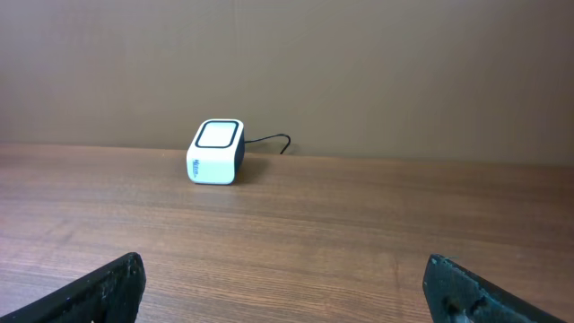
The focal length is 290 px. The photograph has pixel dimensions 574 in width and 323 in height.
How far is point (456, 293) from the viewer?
0.254ft

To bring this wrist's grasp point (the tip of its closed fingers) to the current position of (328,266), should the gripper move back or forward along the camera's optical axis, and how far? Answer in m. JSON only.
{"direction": "forward", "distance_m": 0.251}

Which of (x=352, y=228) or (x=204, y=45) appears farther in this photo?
(x=204, y=45)

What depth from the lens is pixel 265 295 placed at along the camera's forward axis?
1.014 ft

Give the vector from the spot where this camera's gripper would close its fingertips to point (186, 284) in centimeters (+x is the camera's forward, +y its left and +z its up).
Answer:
(22.9, 10.9, -10.5)

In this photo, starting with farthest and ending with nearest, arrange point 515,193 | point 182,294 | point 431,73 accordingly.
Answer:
point 431,73 → point 515,193 → point 182,294

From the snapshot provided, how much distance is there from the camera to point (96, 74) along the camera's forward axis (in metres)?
0.652

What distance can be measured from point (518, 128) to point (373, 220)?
369mm

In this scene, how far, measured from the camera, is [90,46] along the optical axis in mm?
626

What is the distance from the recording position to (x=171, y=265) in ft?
1.154

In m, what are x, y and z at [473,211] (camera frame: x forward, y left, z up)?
(0.435, -0.285, -0.077)

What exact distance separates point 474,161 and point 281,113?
0.407m

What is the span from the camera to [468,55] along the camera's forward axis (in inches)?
20.08

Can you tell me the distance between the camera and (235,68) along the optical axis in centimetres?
59.3

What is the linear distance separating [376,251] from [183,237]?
0.842ft

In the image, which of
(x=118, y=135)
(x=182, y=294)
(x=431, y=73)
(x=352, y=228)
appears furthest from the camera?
(x=118, y=135)

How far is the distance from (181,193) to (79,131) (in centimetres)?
42.0

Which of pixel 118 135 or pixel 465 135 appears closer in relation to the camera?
pixel 465 135

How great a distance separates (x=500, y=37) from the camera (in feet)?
1.609

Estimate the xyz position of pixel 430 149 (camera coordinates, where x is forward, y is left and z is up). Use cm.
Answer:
(59.2, -29.9, 2.2)

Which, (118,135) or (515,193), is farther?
(118,135)

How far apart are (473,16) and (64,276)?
70.6 cm

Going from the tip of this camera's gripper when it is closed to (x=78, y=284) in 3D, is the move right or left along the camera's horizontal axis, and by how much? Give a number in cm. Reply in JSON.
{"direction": "left", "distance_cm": 4.9}

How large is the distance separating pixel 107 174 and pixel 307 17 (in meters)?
0.495

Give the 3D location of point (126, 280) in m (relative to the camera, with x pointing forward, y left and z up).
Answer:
(0.084, 0.046, -0.035)

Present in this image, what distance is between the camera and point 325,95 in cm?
58.4

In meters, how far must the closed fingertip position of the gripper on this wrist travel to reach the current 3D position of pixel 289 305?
0.233
